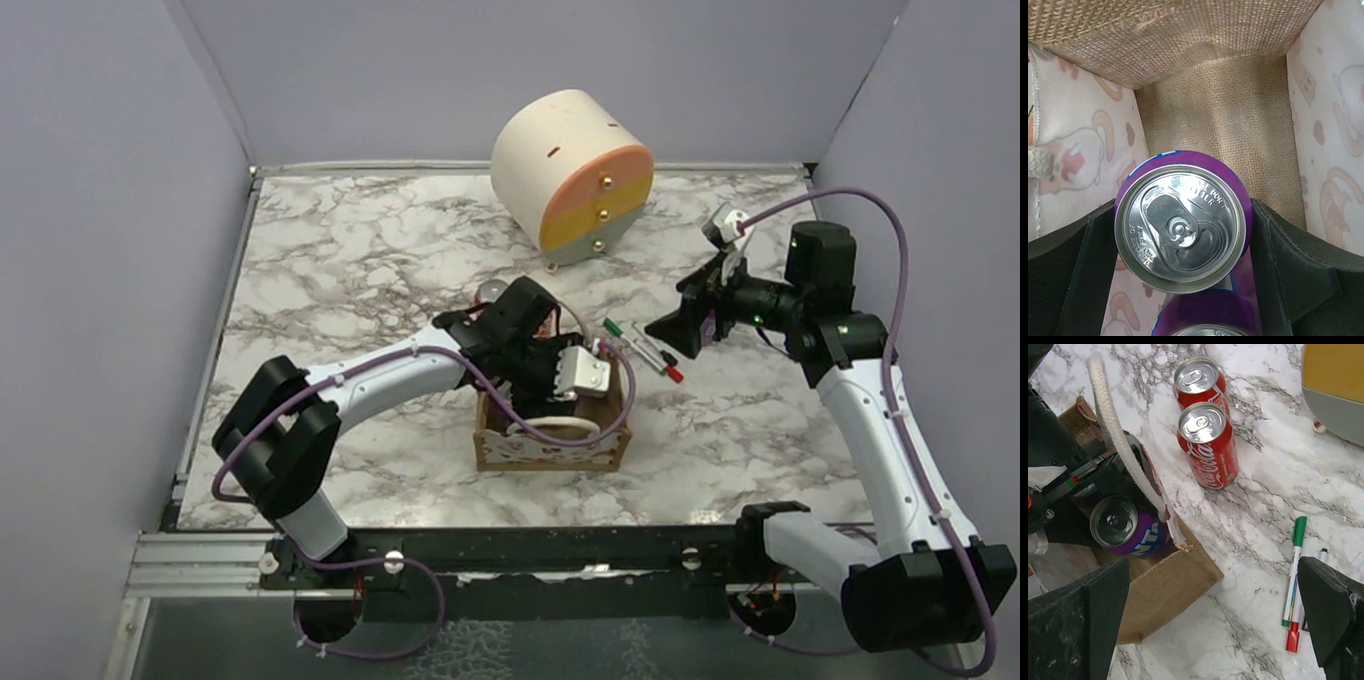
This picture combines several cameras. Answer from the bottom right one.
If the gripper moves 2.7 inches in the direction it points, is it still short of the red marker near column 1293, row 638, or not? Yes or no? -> no
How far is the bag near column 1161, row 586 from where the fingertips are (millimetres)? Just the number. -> 144
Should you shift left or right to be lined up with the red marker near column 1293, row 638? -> right
